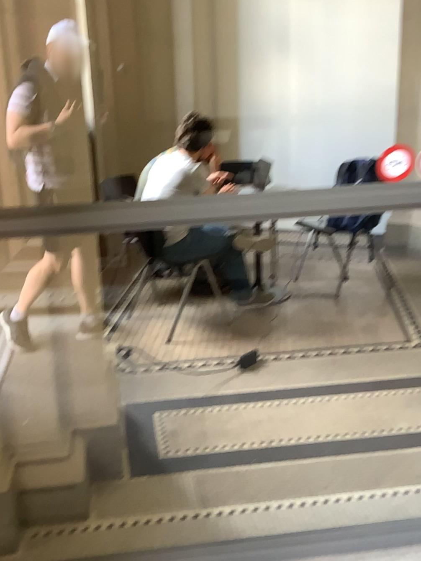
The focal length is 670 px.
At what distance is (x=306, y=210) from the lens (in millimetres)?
1803

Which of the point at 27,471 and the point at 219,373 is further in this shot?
the point at 219,373

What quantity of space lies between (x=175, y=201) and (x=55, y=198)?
601 mm

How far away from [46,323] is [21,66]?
34.3 inches

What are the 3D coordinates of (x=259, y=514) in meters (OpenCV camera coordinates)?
(0.17, 0.83, 2.37)

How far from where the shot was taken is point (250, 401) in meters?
3.23

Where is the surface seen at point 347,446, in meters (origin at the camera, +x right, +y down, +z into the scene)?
(0.57, 0.69, 2.83)

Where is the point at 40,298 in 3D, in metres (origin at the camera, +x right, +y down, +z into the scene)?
(-0.59, 0.06, 2.30)

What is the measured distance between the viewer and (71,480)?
7.72 feet

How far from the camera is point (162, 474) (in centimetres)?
265

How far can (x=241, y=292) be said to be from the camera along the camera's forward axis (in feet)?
14.1

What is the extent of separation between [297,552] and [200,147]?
2442 mm

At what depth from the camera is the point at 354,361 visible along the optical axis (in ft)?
11.9

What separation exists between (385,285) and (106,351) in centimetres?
244

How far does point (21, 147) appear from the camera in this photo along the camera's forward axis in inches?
82.3

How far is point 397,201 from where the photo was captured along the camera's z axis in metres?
1.85

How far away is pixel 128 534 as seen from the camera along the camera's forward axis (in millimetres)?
2283

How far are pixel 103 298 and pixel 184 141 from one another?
1.22 m

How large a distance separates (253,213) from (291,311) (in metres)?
2.59
